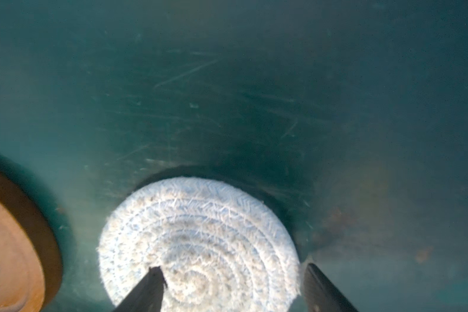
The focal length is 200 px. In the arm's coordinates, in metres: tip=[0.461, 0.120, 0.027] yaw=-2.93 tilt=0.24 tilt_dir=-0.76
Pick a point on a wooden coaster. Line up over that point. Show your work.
Wooden coaster: pixel (2, 255)
Going straight down, the gripper lands at: (228, 267)
Offset right in the picture ~ -0.133 m
Offset up in the picture ~ -0.006 m, after correcting for the viewing angle (in raw pixels, the point is above the landing spot)
Picture right, in the arm's axes = (cos(yaw), sin(yaw)) = (cos(-2.93), sin(-2.93)) = (-0.978, -0.210)
Picture up, in the arm's axes = (-sin(yaw), cos(yaw)) = (0.210, -0.978)
Move = offset right * picture right + offset up * picture up = -0.133 * (-0.978, -0.210) + (-0.006) * (0.210, -0.978) = (0.129, 0.034) m
Goal = tip + move = (0.461, 0.120) + (0.129, 0.034) = (0.590, 0.154) m
Length of the move = sqrt(0.129**2 + 0.034**2) = 0.133 m
Lined up before moving (within 0.02 m)? 0.133 >= 0.02, so no
